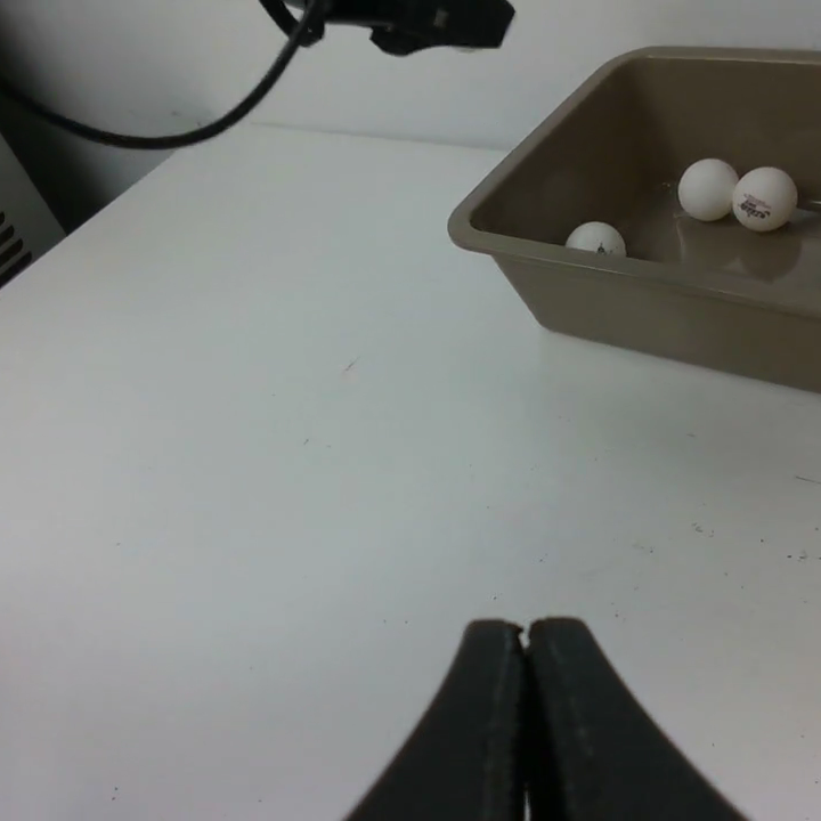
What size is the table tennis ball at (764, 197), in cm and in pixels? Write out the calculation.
Real span ~ 4.0 cm
Opposite edges: (749, 228), (779, 169)
Span in pixels = sqrt((779 - 749)**2 + (228 - 169)**2) = 66 px
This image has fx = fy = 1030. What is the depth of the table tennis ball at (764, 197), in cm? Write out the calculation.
Distance from the camera = focal length * real span / span in pixels = 1030 * 4.0 / 66 = 62.4 cm
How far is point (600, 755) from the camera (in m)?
0.085
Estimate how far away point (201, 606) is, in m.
0.579
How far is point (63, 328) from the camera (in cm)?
83.9
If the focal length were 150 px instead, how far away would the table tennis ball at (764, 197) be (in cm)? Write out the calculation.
Distance from the camera = focal length * real span / span in pixels = 150 * 4.0 / 66 = 9.1 cm
